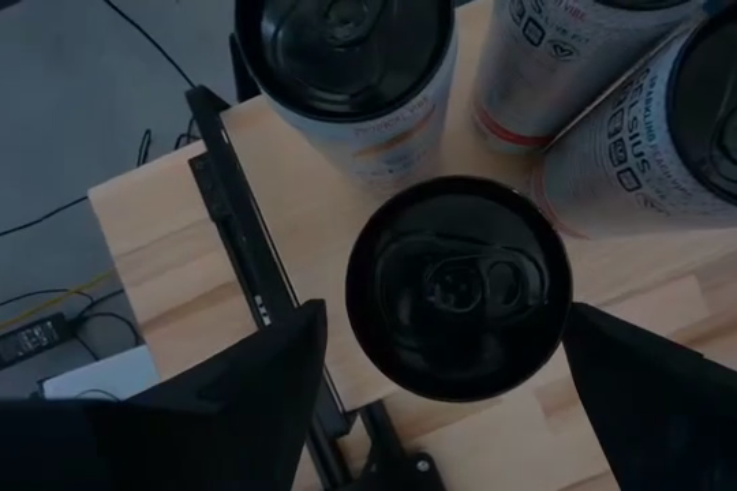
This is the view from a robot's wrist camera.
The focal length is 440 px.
Q1. After turning the picture upside down, would the canned beverage at (709,149) end up nearer the top edge than the can at (351,59)?
[A] no
[B] yes
A1. [B] yes

Q2. If columns are counted from the image's right edge, is the can at (351,59)'s column number minus the canned beverage at (709,149)'s negative or positive?
[A] negative
[B] positive
A2. [B] positive

Q3. In a left-right flipped copy of this image, is the canned beverage at (709,149) to the right or left of the gripper?
[A] right
[B] left
A3. [B] left

